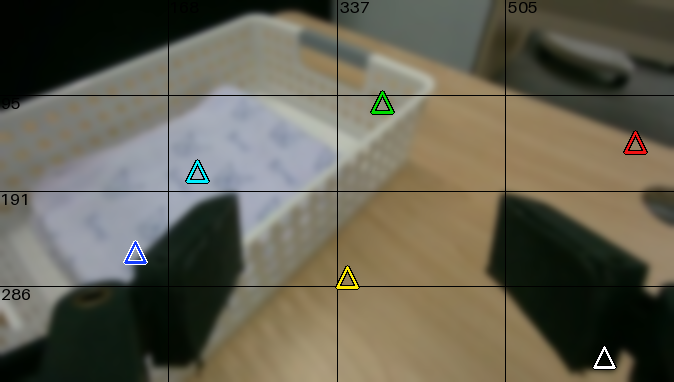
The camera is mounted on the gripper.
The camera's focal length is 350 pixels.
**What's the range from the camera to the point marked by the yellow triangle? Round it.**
Looks like 24 centimeters.

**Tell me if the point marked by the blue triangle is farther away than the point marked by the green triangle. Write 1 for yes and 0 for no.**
0

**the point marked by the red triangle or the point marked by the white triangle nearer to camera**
I'd say the point marked by the white triangle.

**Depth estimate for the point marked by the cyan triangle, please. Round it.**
It's roughly 27 centimeters from the lens.

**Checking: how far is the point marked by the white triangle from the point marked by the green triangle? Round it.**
It's about 25 centimeters.

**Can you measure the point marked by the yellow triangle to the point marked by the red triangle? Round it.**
Just about 32 centimeters.

